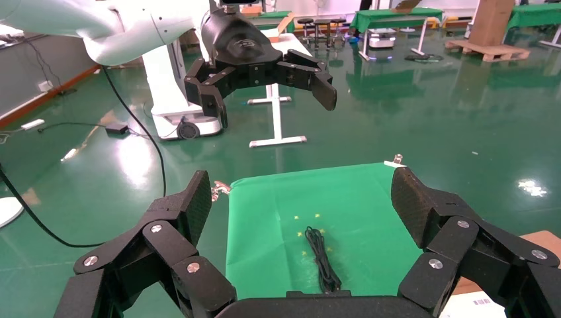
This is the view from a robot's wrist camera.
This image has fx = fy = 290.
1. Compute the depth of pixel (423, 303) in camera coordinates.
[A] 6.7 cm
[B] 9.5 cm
A
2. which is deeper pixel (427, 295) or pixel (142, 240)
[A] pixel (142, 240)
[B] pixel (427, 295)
A
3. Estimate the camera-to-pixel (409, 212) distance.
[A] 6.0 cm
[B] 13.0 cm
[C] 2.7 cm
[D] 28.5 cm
B
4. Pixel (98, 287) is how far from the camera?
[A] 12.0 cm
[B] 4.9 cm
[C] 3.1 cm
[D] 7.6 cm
D
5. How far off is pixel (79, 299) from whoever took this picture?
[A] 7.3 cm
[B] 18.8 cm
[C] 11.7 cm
A
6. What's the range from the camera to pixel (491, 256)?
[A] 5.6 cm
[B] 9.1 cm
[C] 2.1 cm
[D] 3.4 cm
B
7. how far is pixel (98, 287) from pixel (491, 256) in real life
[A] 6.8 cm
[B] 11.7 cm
B
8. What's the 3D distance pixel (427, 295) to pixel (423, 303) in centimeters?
0.3 cm.
